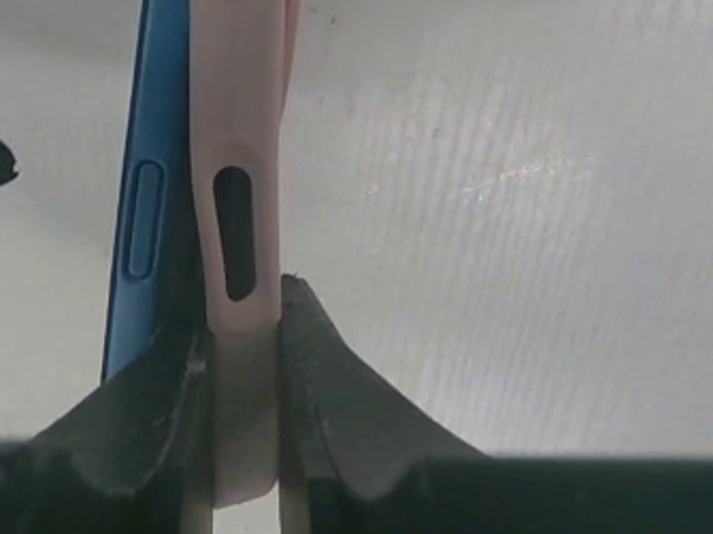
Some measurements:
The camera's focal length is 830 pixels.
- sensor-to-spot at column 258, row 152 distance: 11.6 cm.
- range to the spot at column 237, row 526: 33.6 cm.
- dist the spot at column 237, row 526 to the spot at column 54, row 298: 11.7 cm.
